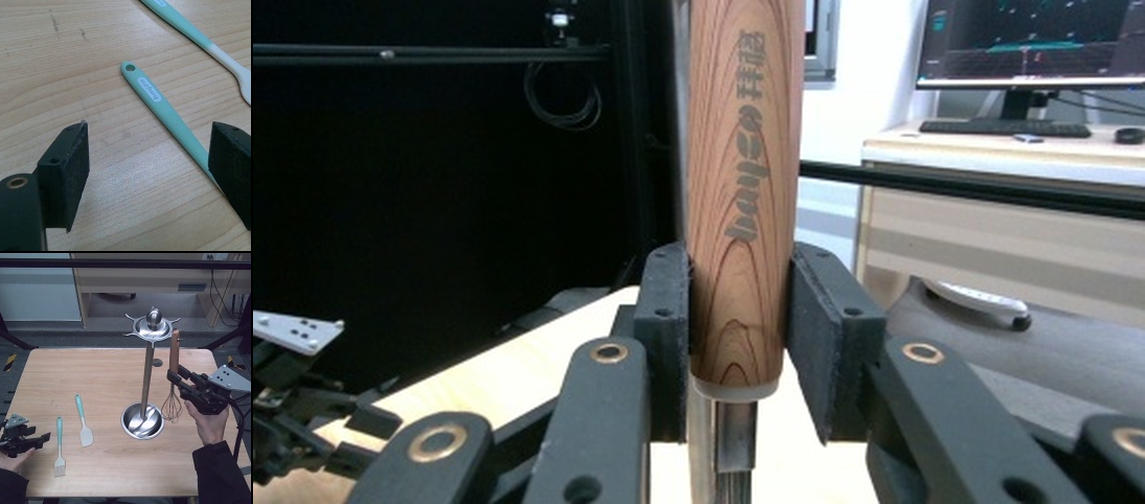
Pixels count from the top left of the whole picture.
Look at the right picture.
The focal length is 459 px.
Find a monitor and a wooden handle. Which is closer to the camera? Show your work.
Monitor: at (1030, 41), depth ≈ 136.1 cm
Wooden handle: at (743, 158), depth ≈ 9.4 cm
Comparison: 9.4 < 136.1
Closer to the camera: wooden handle
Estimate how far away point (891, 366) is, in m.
0.07
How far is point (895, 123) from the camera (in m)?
1.56
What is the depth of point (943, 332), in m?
1.68
